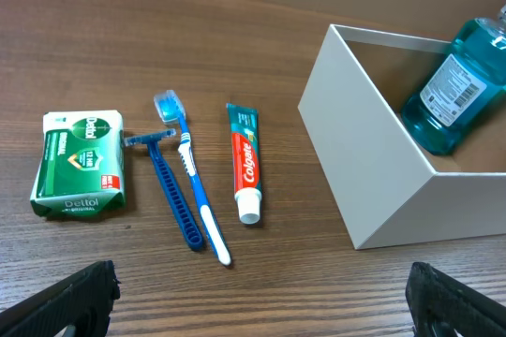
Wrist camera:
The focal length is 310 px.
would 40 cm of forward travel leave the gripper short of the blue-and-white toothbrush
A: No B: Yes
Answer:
A
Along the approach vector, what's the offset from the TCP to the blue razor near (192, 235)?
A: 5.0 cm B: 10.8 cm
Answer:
B
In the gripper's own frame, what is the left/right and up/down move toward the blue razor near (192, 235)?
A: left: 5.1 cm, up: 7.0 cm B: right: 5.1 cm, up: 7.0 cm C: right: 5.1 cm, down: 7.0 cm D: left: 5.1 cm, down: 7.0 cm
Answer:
D
